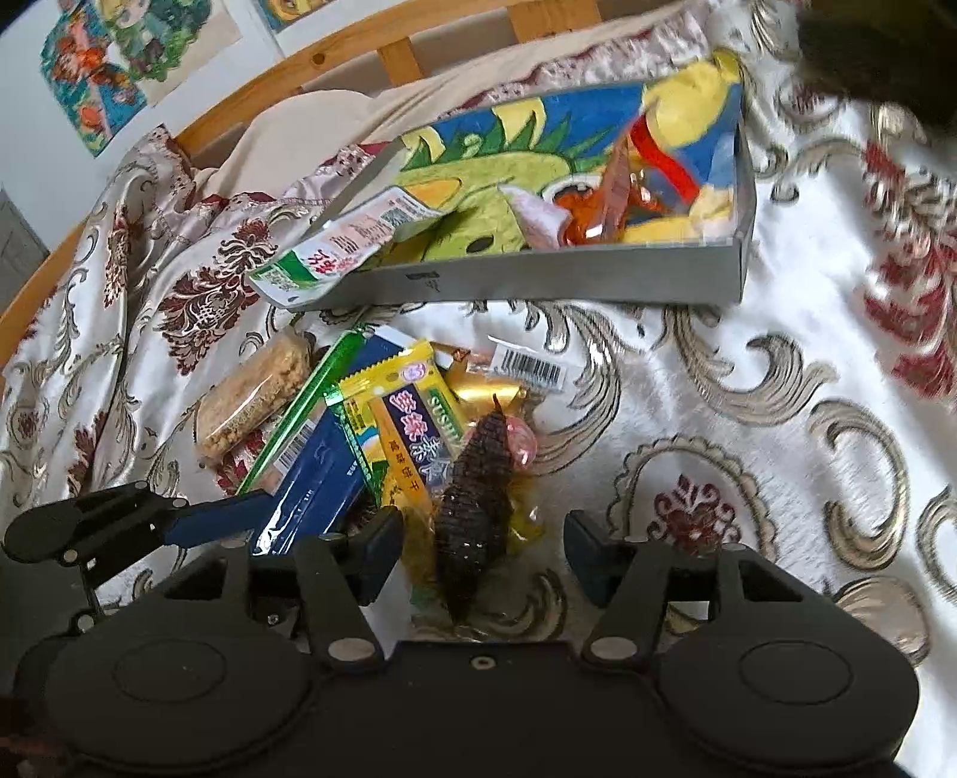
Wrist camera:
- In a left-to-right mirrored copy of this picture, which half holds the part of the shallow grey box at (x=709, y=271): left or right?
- left
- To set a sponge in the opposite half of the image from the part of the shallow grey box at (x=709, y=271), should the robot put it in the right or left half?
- left
